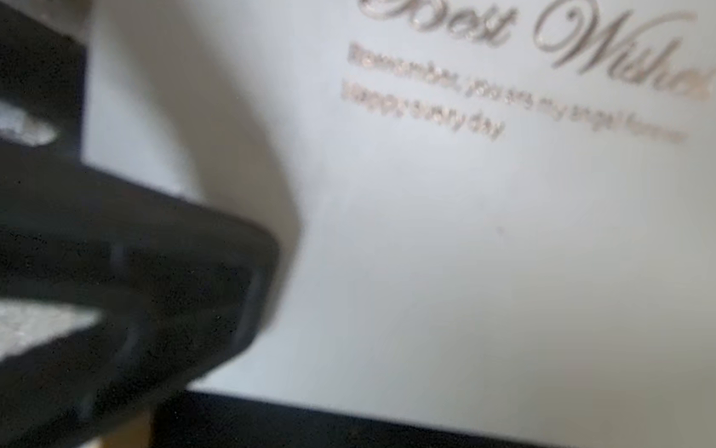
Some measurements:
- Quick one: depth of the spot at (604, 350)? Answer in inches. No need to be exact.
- About 3 inches
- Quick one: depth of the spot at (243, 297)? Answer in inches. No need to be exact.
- About 3 inches
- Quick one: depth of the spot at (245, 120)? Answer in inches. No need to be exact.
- About 3 inches
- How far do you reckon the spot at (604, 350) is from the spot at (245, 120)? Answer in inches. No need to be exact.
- About 2 inches
